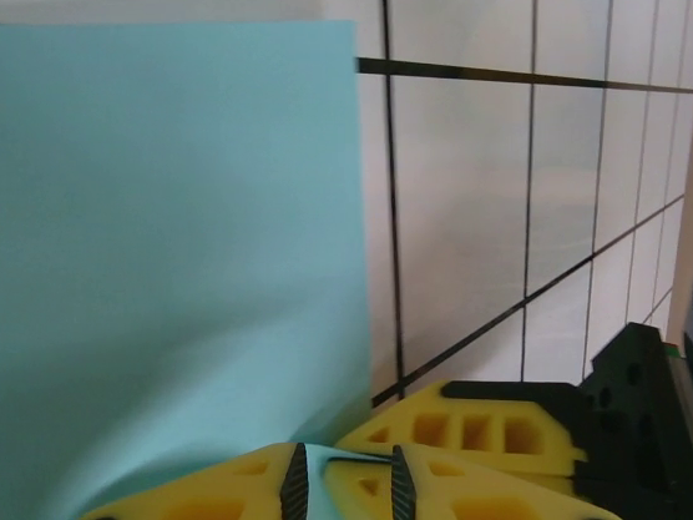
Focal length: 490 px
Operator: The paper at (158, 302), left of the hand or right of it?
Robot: left
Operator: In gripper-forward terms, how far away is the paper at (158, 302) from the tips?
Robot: 18 millimeters
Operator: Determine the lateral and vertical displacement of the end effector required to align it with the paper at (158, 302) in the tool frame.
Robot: 38 millimeters to the left, 25 millimeters up
